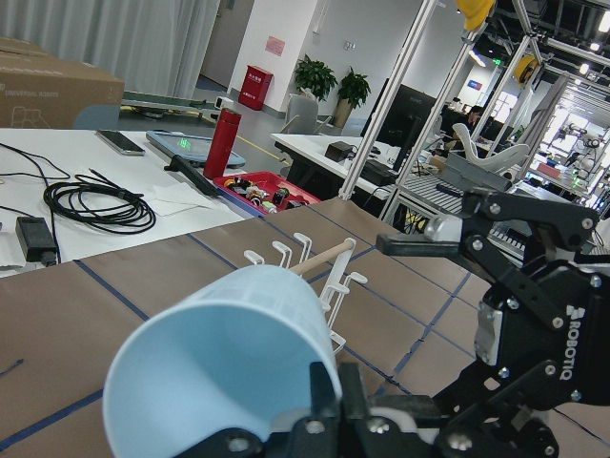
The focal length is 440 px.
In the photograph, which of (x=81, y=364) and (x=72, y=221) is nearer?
(x=81, y=364)

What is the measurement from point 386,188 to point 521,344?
1.874 m

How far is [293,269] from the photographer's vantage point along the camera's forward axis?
0.553 meters

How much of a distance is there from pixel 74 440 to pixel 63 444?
0.010 meters

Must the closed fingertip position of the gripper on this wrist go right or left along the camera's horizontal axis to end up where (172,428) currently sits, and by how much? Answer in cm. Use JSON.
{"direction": "left", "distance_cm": 6.2}

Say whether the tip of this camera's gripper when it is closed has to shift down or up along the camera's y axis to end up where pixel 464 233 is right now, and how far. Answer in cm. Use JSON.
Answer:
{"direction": "up", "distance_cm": 5.6}

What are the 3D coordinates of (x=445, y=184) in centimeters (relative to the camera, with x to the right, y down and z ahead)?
(74.2, -24.8, 237.5)

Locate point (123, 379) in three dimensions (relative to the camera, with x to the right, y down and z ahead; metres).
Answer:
(-0.062, 0.050, 0.149)

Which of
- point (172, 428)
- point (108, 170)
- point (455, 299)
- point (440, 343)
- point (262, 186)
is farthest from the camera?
point (262, 186)

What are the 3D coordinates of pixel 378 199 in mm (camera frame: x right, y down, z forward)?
(333, -144, 2061)

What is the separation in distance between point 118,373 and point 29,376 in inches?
17.05

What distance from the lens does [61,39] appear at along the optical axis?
342.2cm

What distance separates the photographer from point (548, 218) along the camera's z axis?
214 millimetres

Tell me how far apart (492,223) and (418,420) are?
105 mm

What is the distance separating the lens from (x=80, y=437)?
0.448 m

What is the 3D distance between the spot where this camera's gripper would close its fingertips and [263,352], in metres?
0.062

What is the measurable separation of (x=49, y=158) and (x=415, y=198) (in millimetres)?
1393

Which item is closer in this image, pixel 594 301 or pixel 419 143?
pixel 594 301

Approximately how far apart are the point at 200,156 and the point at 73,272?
0.855 metres

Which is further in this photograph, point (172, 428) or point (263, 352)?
point (263, 352)

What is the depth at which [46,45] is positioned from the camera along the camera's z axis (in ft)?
10.986

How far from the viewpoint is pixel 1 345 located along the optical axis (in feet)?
1.659

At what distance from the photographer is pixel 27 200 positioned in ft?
3.015

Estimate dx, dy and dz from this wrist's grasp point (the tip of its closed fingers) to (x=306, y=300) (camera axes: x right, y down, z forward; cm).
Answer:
(-1.3, -2.9, 2.2)

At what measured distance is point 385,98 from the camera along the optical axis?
133.2 centimetres

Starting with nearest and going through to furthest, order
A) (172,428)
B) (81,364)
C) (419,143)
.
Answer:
(172,428) < (81,364) < (419,143)

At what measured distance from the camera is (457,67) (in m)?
1.821
